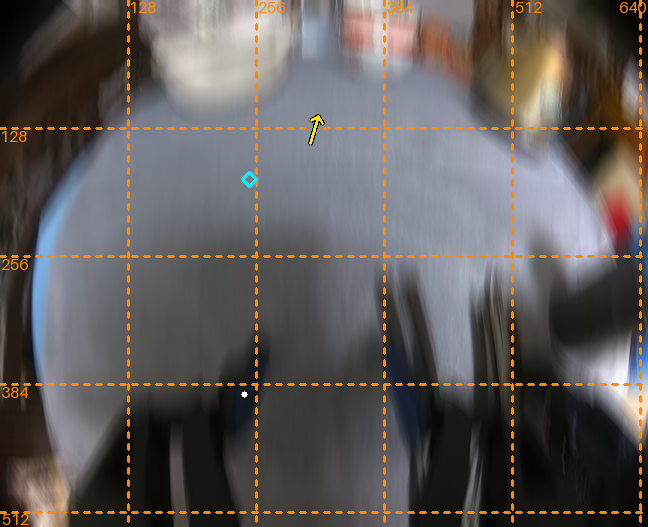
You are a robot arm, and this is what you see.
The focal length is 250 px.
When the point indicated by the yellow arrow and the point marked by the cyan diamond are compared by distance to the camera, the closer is the point marked by the cyan diamond.
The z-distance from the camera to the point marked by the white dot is 3 inches.
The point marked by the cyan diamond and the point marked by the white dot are 6 inches apart.
